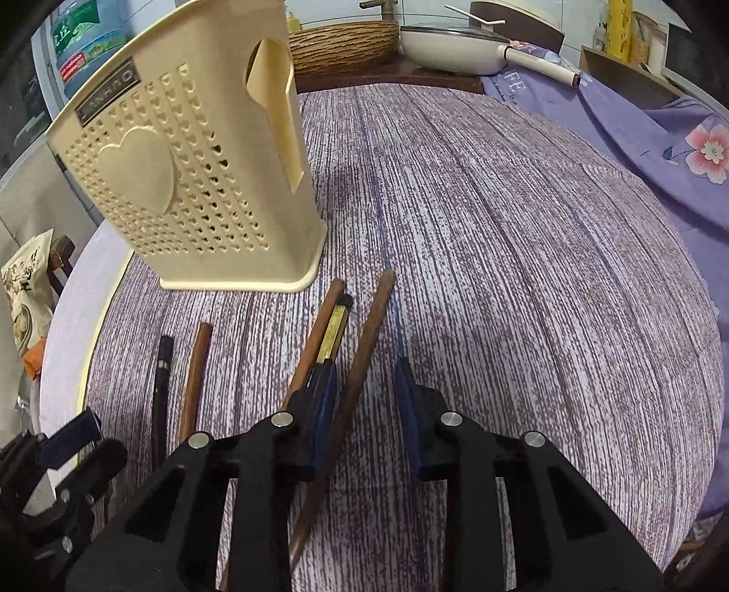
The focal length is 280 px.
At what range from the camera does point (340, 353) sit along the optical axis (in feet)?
0.45

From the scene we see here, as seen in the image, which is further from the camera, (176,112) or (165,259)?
(165,259)

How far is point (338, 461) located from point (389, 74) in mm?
705

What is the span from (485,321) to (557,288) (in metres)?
0.06

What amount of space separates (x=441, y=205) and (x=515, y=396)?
0.461 ft

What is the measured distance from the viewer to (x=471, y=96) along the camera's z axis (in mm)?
364

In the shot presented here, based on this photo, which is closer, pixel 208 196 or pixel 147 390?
pixel 208 196

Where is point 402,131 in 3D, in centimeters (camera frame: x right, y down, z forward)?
(4.2, -18.3, 27.7)

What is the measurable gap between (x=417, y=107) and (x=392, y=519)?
0.44 metres

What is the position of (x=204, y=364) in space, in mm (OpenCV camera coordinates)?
(-92, 41, 140)

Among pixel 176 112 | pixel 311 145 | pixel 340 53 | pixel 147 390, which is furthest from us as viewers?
pixel 340 53

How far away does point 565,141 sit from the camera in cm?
26.6

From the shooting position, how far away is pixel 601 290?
0.14 metres

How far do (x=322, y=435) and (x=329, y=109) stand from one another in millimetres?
414

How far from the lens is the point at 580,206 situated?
0.615 ft

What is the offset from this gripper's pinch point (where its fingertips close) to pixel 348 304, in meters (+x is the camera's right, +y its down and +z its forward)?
(-0.010, -0.031, 0.023)

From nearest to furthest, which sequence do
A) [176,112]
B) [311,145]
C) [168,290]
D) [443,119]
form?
[176,112] → [168,290] → [311,145] → [443,119]

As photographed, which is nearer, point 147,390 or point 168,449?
point 168,449

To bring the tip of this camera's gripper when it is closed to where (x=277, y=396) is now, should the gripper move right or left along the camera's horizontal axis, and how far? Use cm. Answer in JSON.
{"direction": "left", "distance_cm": 4.4}

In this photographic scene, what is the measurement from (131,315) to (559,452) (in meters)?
0.27

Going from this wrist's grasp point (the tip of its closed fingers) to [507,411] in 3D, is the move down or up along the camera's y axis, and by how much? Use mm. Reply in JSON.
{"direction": "down", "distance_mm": 19}

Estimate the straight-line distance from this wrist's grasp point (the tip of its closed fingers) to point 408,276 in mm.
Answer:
61

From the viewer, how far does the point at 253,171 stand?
0.10 meters

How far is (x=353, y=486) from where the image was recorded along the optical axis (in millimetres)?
100

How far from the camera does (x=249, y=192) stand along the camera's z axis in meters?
0.10

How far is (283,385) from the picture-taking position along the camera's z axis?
0.13 metres

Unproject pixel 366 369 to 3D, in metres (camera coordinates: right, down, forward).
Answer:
(0.001, 0.036, 0.130)
